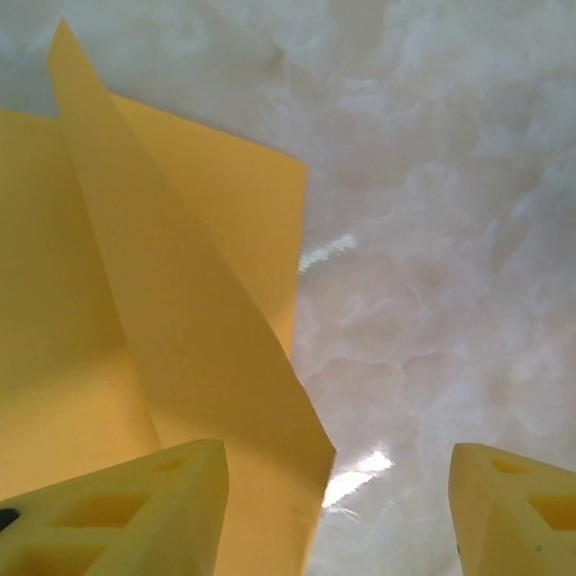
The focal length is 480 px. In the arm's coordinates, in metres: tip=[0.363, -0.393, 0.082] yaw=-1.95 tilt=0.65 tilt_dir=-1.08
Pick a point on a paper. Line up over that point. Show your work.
Paper: pixel (103, 299)
Spot straight below the gripper: (248, 401)
Offset right in the picture ≈ -0.042 m
Offset up in the picture ≈ 0.033 m
Picture right, in the arm's axes = (cos(yaw), sin(yaw)) = (cos(-1.95), sin(-1.95)) = (-0.370, -0.929)
Picture up, in the arm's axes = (-sin(yaw), cos(yaw)) = (0.929, -0.370)
Move = offset right × picture right + offset up × picture up = -0.042 × (-0.370, -0.929) + 0.033 × (0.929, -0.370) = (0.046, 0.027) m
New position = tip + move = (0.363, -0.393) + (0.046, 0.027) = (0.409, -0.366) m
Distance to move = √(0.046² + 0.027²) = 0.053 m
Lined up before moving (within 0.02 m)? 0.053 ≥ 0.02, so no
